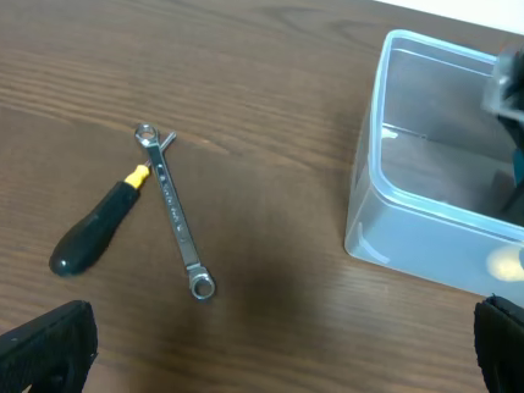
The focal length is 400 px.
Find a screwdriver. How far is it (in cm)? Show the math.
Pixel: (82, 245)
Opposite edges: (55, 273), (139, 189)
Size in pixels = √((139 − 55)² + (273 − 189)²) = 119 px
True size ≈ 8.1 cm
Depth = focal length × true size ÷ size in pixels = 400 × 8.1 ÷ 119 = 27.2 cm
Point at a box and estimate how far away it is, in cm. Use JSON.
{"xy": [433, 186], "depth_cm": 37.0}
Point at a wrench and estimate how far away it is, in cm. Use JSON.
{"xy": [202, 282], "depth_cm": 27.3}
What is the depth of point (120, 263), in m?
0.272
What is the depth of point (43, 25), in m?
0.418
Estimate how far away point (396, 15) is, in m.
0.570
